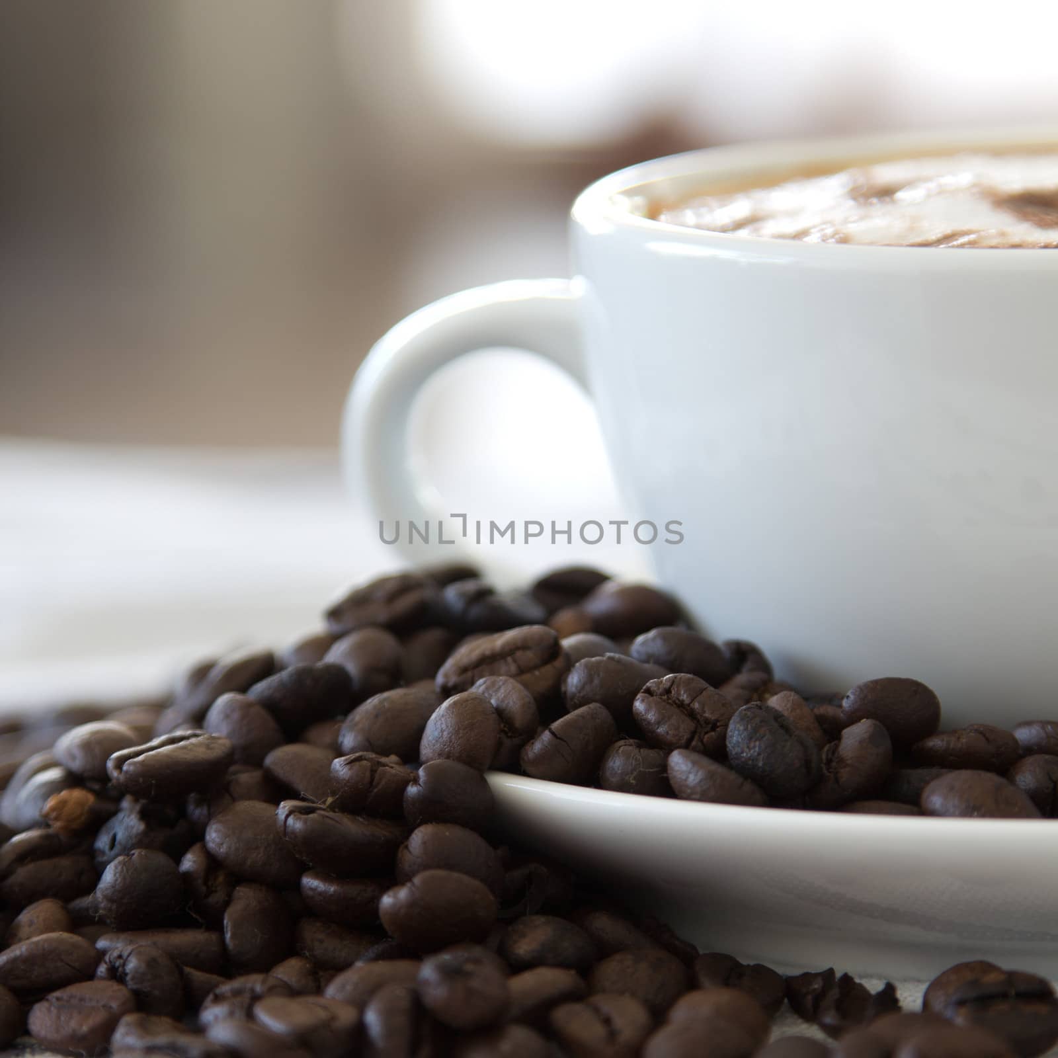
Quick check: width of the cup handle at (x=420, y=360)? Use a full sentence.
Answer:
Width-wise, the cup handle at (x=420, y=360) comes in at 1 inch.
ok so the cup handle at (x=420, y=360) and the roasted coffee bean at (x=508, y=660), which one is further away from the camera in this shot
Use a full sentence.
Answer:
In terms of distance to the camera, between the cup handle at (x=420, y=360) and the roasted coffee bean at (x=508, y=660) the larger belongs to the cup handle.
